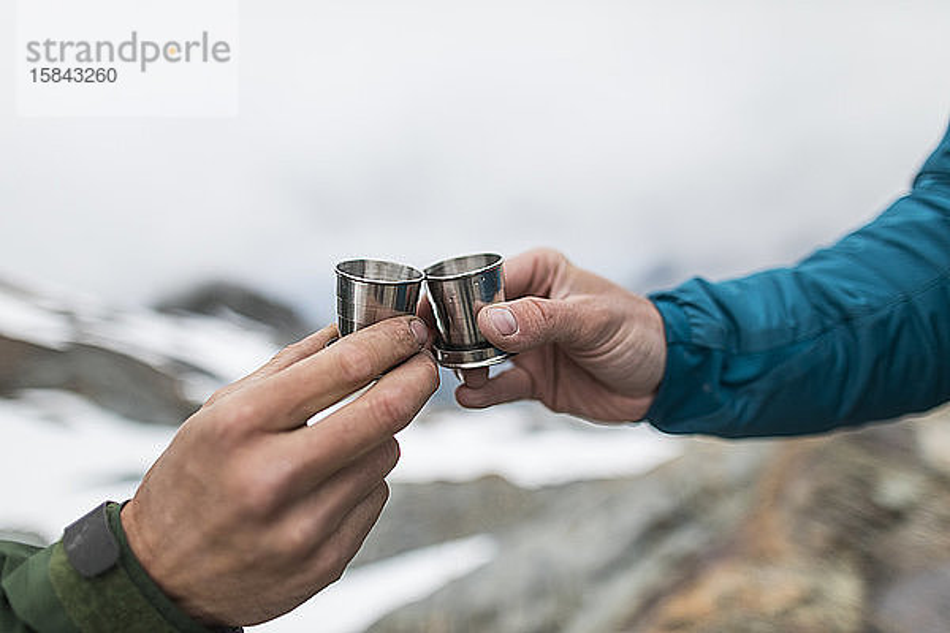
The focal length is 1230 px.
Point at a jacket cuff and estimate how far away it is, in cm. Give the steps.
Pixel: (681, 374)
Endpoints: (670, 293), (684, 432)
Size in the image = sqrt((684 - 670)^2 + (432 - 293)^2) = 140 px
Real size ≈ 9.3 cm
Depth = focal length * real size / size in the image = 1230 * 9.3 / 140 = 81.7 cm
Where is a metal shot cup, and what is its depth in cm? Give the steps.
Pixel: (464, 307)
Endpoints: (463, 367), (467, 255)
Size in the image = sqrt((467 - 463)^2 + (367 - 255)^2) = 112 px
Real size ≈ 6.3 cm
Depth = focal length * real size / size in the image = 1230 * 6.3 / 112 = 69.2 cm
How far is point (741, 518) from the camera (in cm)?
100.7
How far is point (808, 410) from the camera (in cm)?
82.3
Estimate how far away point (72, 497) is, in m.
0.90
